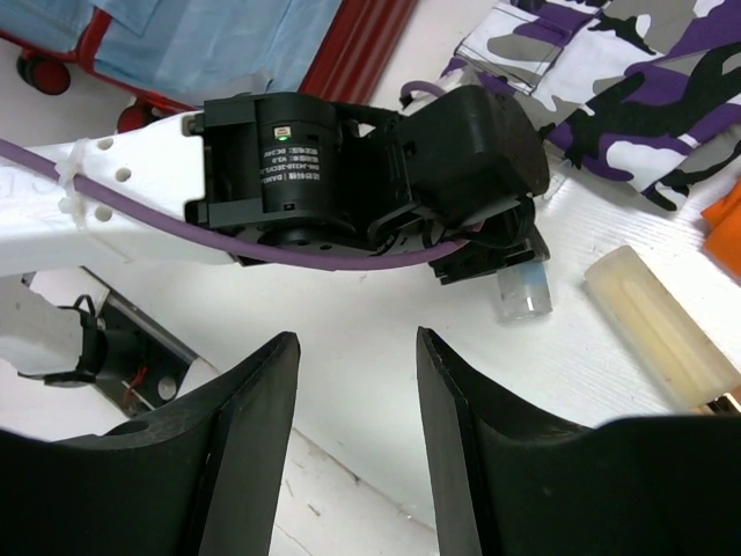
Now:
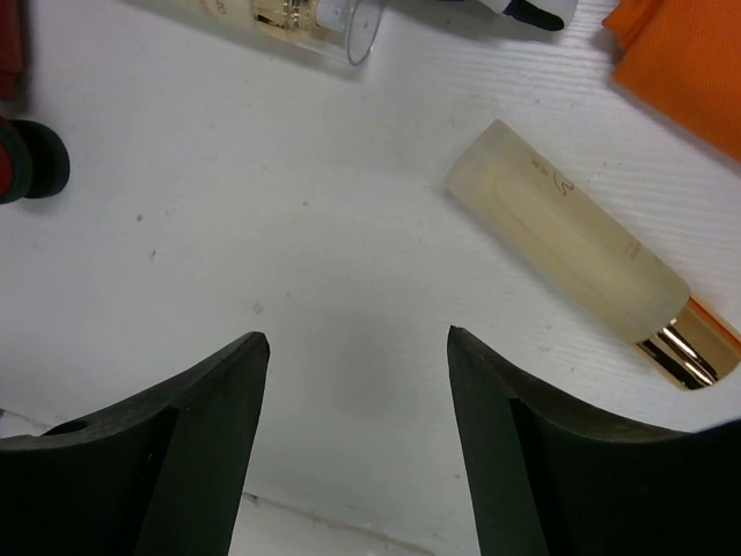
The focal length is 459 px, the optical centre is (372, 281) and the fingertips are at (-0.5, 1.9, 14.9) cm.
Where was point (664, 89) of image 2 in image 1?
[735, 256]
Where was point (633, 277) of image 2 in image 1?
[703, 358]
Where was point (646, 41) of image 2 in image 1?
[725, 226]
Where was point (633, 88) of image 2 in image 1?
[716, 253]
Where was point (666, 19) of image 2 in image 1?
[738, 214]
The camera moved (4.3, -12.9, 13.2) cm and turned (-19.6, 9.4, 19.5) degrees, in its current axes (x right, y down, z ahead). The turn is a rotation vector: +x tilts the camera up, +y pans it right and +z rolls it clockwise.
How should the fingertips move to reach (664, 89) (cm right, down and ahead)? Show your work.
Same point in image 1: (735, 256)
Lens distortion: small
Without the rotation = (735, 256) rotated by (19.6, -9.4, -19.5) degrees = (606, -10)
Shift in y = -10 - 89 = -99 px
Pixels from centre = -10 - 281 = -291 px
Depth = (focal length * move down - pixels from centre * move ahead) / shift = (459 * (-12.9) - (-291) * 13.2) / (-99) = (-5921.1 - (-3841.2)) / (-99) = -2079.9 / (-99) = 21.0 cm
Right of the camera ~ 13.5 cm
Down from the camera ~ -8.9 cm
From the fingertips = (right, down, depth) - fingertips = (13.5, -8.9, 21.0) - (-0.5, 1.9, 14.9) = (14.0, -10.8, 6.1) cm
If I closed now, would that point be between the fingertips? no
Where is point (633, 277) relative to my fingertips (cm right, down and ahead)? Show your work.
Same point in image 1: (703, 358)
Lens distortion: small
Without the rotation = (703, 358) rotated by (19.6, -9.4, -19.5) degrees = (591, 105)
Shift in y = 105 - 277 = -172 px
Pixels from centre = 105 - 281 = -176 px
Depth = (focal length * move down - pixels from centre * move ahead) / shift = (459 * (-12.9) - (-176) * 13.2) / (-172) = (-5921.1 - (-2323.2)) / (-172) = -3597.9 / (-172) = 20.9 cm
Right of the camera = (x - centre x) * depth / focal length = (633 - 372) * 20.9 / 459 = 11.9 cm
Down from the camera = (y - centre y) * depth / focal length = (277 - 281) * 20.9 / 459 = -0.2 cm
From the fingertips = (right, down, depth) - fingertips = (11.9, -0.2, 20.9) - (-0.5, 1.9, 14.9) = (12.4, -2.1, 6.0) cm
If I closed now, would that point be between the fingertips? no
